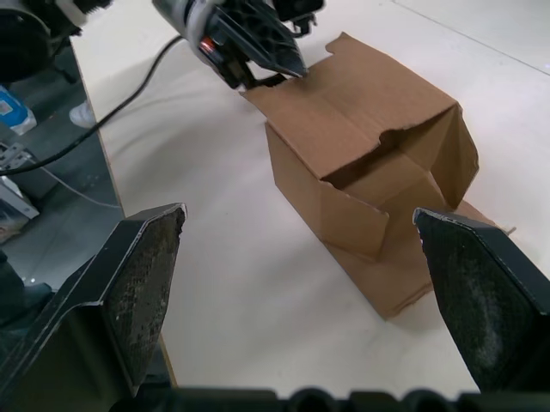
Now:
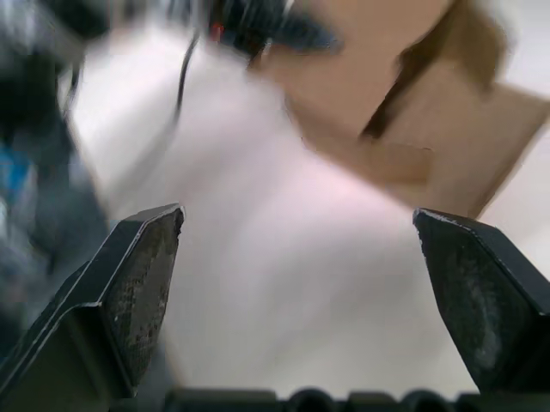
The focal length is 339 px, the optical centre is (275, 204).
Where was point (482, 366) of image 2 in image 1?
on the gripper
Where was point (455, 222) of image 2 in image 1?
on the gripper
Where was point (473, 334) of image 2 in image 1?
on the gripper
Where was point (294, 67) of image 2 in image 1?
moved
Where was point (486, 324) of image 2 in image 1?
on the gripper
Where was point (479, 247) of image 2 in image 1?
on the gripper
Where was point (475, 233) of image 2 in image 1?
on the gripper
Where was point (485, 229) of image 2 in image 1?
on the gripper
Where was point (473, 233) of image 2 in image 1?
on the gripper
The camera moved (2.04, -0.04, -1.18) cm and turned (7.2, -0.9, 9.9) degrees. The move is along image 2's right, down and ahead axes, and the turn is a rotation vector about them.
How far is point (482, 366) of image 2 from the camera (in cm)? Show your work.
Match in image 1: it moves with the camera, so can't triangulate
Depth by eye ≈ 6.9 cm
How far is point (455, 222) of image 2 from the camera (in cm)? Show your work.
Match in image 1: it moves with the camera, so can't triangulate
Depth by eye ≈ 8.2 cm
